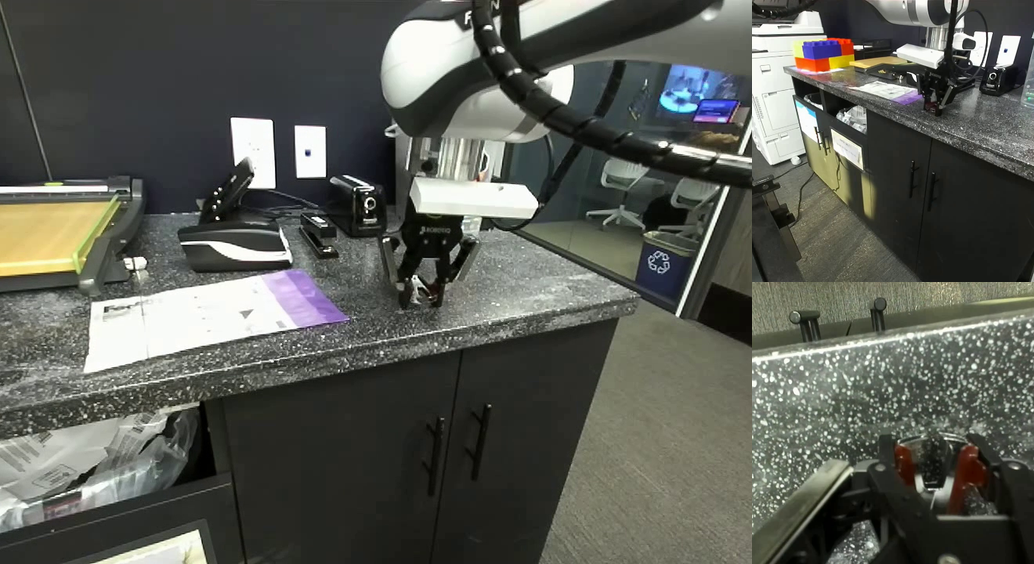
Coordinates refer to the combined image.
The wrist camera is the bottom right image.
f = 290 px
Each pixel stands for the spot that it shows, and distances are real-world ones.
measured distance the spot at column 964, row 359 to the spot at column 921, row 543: 10.8 cm
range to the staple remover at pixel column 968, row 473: 14.7 cm
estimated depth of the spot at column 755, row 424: 15.8 cm
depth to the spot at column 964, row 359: 15.5 cm
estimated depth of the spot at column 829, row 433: 16.4 cm
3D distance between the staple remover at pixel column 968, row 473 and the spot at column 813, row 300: 89.1 cm
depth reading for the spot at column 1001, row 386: 16.2 cm
